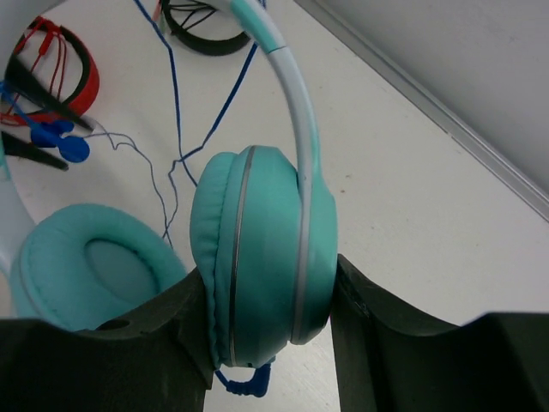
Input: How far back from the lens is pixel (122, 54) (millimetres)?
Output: 552 millimetres.
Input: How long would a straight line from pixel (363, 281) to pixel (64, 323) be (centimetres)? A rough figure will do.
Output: 13 centimetres.
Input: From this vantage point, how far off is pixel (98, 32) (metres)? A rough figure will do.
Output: 0.56 metres.
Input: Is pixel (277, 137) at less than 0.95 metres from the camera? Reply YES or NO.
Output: YES.
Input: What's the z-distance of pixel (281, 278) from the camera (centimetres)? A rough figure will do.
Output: 11 centimetres.
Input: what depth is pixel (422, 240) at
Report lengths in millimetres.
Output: 504 millimetres.
